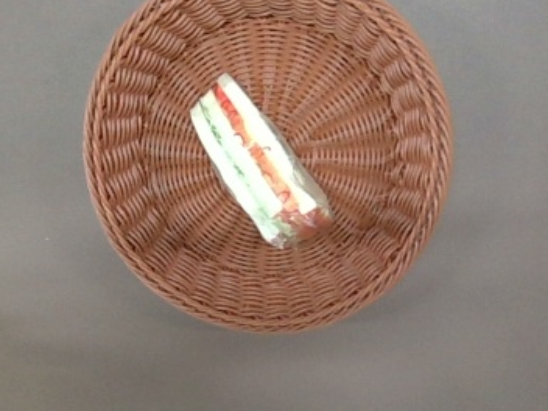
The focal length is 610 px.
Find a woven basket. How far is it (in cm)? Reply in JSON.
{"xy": [321, 53], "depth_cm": 49.0}
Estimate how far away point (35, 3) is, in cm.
49.4
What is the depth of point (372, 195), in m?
0.53
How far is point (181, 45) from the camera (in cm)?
48.8
